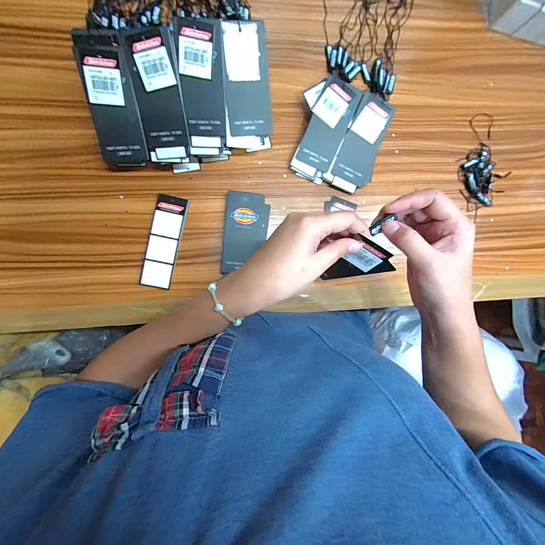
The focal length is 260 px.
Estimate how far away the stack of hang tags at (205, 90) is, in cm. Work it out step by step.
Edge pixels: (194, 17), (209, 161)
Physical size ~ 17.0 cm
Size in the image = sqrt((209 - 194)**2 + (161 - 17)**2) = 145 px
Distance = focal length * physical size / size in the image = 260 * 17.0 / 145 = 30.5 cm
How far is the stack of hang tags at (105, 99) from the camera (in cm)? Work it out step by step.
Edge pixels: (92, 31), (130, 167)
Physical size ~ 16.2 cm
Size in the image = sqrt((130 - 92)**2 + (167 - 31)**2) = 141 px
Distance = focal length * physical size / size in the image = 260 * 16.2 / 141 = 29.9 cm
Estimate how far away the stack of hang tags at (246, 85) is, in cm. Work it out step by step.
Edge pixels: (243, 21), (249, 151)
Physical size ~ 15.6 cm
Size in the image = sqrt((249 - 243)**2 + (151 - 21)**2) = 130 px
Distance = focal length * physical size / size in the image = 260 * 15.6 / 130 = 31.2 cm
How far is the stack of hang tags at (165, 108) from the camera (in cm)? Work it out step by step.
Edge pixels: (144, 27), (176, 173)
Physical size ~ 17.4 cm
Size in the image = sqrt((176 - 144)**2 + (173 - 27)**2) = 149 px
Distance = focal length * physical size / size in the image = 260 * 17.4 / 149 = 30.4 cm
